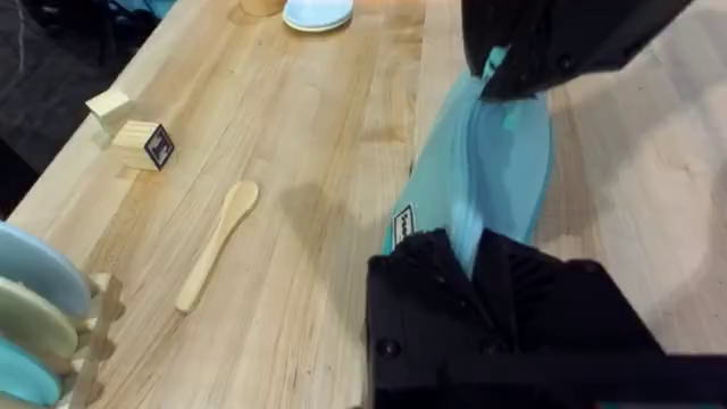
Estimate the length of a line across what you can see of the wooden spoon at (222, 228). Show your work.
Physical size ≈ 10.9 cm
Endpoints: (176, 307), (250, 182)
Apparent size = √((250 - 176)² + (307 - 182)²) = 145 px
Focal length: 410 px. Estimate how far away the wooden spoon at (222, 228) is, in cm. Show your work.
Distance from the camera = focal length · physical size / apparent size = 410 · 10.9 / 145 = 30.8 cm
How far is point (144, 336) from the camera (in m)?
0.264
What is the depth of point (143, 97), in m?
0.413
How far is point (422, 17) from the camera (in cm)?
46.7
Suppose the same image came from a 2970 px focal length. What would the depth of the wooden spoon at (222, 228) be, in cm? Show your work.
Distance from the camera = focal length · physical size / apparent size = 2970 · 10.9 / 145 = 223.3 cm
